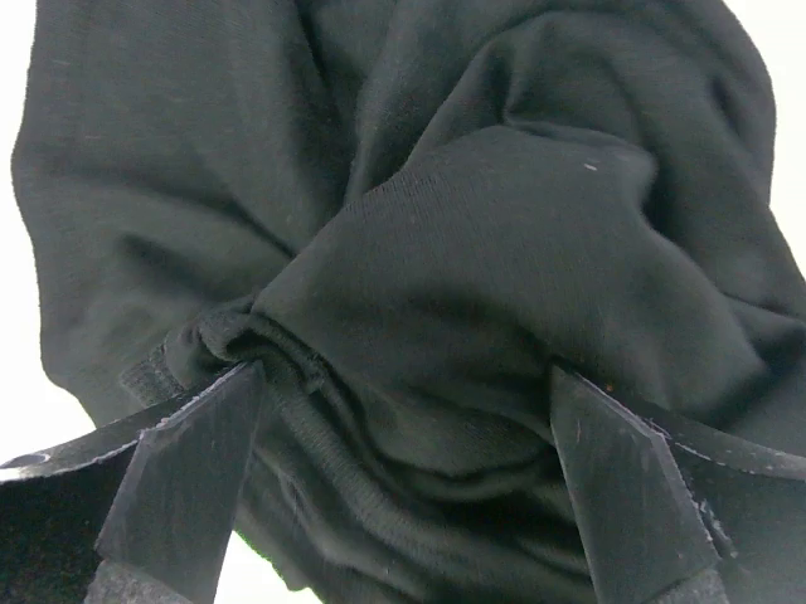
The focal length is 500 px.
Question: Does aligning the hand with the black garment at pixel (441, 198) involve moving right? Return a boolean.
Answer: true

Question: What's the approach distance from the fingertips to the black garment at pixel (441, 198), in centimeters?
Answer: approximately 2 centimeters

